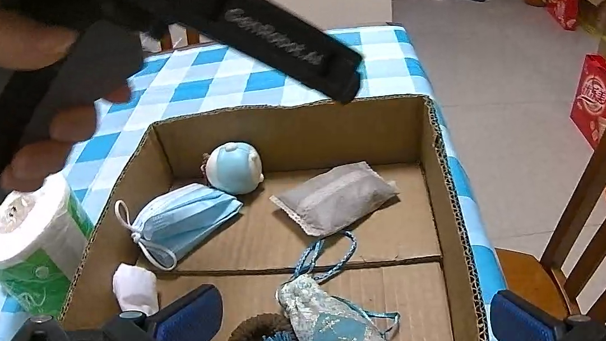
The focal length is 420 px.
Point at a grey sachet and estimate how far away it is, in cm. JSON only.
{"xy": [333, 194], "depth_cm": 31.6}
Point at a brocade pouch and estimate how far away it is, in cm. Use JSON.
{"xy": [339, 332], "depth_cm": 23.5}
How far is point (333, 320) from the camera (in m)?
0.240
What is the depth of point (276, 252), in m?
0.308
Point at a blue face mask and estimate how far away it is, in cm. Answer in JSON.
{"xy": [188, 220], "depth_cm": 30.1}
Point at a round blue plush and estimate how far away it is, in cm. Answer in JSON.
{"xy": [235, 166], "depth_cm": 33.1}
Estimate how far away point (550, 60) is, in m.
2.135
